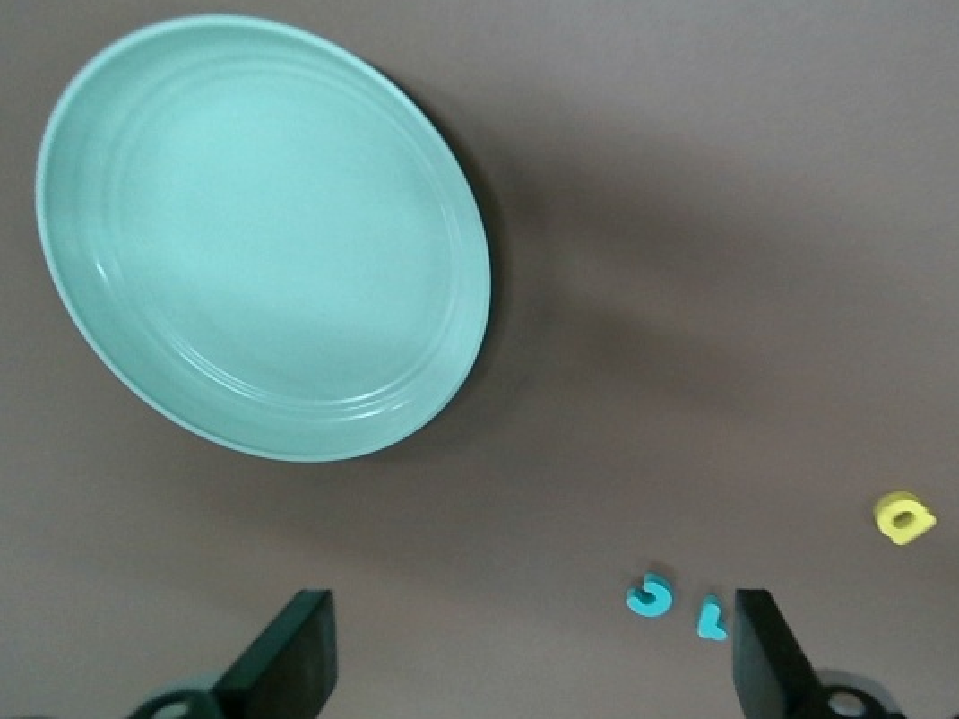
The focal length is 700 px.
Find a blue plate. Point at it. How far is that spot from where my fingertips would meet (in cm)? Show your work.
Where the fingertips would meet: at (535, 605), depth ≈ 16.4 cm
Blue plate: at (264, 241), depth ≈ 31.8 cm
Ahead = object depth - fingertip depth = 31.8 - 16.4 = 15.4 cm
Right of the fingertips ≈ -13.4 cm
Down from the fingertips ≈ -10.9 cm
Total distance = √(ahead² + right² + down²) = √(15.4² + (-13.4)² + (-10.9)²) = 23.1 cm
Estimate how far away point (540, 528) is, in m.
0.375
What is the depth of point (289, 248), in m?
0.318
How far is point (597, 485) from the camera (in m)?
0.362
